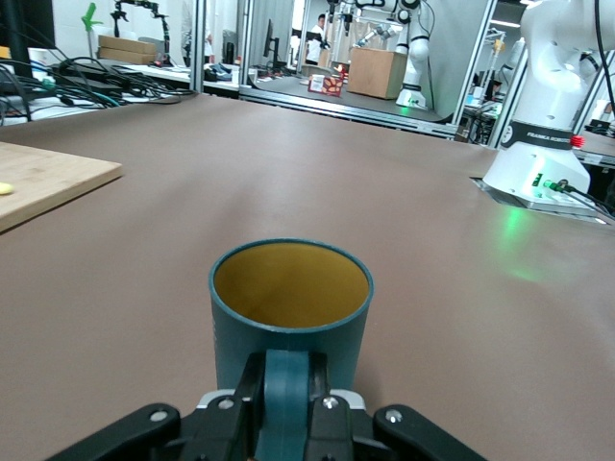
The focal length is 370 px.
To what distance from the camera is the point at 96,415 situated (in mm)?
203

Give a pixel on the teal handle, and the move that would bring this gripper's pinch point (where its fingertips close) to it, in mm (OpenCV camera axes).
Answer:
(286, 388), offset (2, -8, -35)

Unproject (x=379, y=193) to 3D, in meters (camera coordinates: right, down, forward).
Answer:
(0.120, -0.072, 0.652)

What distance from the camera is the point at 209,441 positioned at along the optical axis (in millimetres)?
92

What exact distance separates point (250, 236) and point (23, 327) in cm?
22.6

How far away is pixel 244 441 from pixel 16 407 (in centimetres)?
16.5

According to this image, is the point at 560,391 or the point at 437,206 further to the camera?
the point at 437,206

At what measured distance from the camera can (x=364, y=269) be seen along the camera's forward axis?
0.591ft

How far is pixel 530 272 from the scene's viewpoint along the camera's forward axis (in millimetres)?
461

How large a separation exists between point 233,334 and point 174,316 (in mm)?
158

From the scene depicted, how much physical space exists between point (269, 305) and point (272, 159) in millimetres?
562

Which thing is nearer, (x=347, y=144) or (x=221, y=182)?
(x=221, y=182)

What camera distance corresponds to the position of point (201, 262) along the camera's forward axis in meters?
0.360

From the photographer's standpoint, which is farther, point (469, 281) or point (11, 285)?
point (469, 281)

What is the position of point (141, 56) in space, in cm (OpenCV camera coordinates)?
(-102.8, -108.7, 224.8)

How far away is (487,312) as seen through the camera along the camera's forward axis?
0.362m

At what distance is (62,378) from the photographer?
22.0 centimetres

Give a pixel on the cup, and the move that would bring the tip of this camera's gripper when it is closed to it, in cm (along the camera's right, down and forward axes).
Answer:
(291,307), offset (0.0, -2.1, 4.4)

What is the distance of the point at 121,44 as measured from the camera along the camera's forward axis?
2.201m
